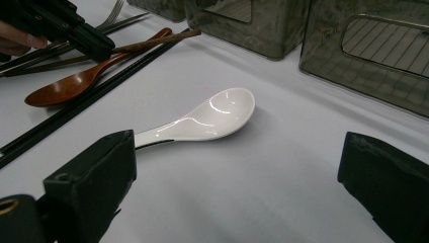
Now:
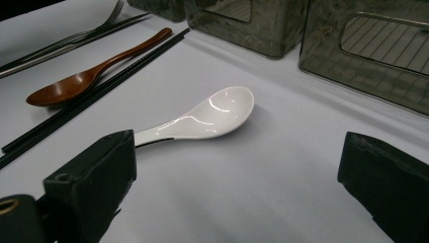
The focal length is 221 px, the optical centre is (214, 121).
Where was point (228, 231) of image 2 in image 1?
[228, 234]
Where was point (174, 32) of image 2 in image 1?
[174, 32]
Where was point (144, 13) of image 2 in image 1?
[143, 13]
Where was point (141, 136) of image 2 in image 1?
[141, 137]
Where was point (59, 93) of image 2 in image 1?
[58, 93]
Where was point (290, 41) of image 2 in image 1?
[291, 42]
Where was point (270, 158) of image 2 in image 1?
[271, 160]
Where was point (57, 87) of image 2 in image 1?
[55, 87]
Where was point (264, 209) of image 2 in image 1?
[265, 211]
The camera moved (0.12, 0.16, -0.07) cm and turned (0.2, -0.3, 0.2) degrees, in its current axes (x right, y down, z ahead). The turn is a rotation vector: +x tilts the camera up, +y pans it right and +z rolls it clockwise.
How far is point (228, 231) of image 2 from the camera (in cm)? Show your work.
In image 1: (228, 234)
Lens distortion: small
Without the rotation = (228, 234) rotated by (-0.2, 0.3, -0.2) degrees = (230, 235)
Shift in y = 235 - 231 = 4 px, too small to triangulate
Depth by eye ≈ 12.6 cm
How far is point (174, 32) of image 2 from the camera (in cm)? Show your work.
In image 1: (174, 32)
Lens distortion: small
Without the rotation = (174, 32) rotated by (-0.2, 0.3, -0.2) degrees = (175, 33)
Shift in x = 175 - 174 = 1 px, too small to triangulate
Depth by eye ≈ 30.2 cm
